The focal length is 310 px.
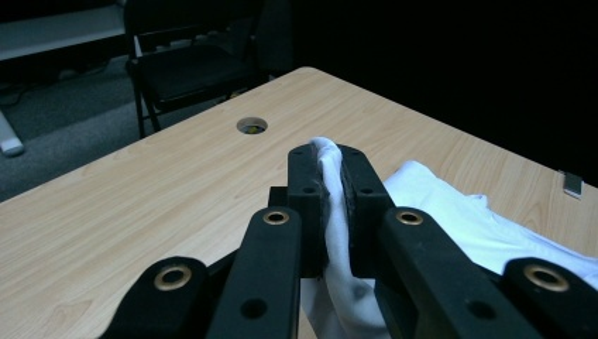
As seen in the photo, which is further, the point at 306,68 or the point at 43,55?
the point at 43,55

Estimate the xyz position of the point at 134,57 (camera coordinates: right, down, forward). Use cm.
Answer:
(-49.1, -33.7, 91.5)

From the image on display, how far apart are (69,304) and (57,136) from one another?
1490 millimetres

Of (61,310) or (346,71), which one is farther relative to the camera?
(346,71)

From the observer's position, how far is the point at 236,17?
3.320 feet

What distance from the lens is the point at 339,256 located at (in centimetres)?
8.3

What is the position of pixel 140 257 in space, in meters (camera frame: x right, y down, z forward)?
(-0.158, 0.089, 0.305)

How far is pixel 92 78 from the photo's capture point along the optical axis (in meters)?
1.82

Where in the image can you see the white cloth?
[332, 212]

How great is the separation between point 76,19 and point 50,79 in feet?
1.37

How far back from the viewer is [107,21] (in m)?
1.69

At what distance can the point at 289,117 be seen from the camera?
0.51 meters

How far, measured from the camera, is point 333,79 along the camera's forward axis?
2.061 feet

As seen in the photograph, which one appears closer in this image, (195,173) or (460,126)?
(195,173)

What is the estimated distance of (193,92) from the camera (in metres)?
1.02

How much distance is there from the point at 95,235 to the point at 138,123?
1.09m

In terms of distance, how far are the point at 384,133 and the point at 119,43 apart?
200.8cm

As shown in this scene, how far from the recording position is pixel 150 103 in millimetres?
1005
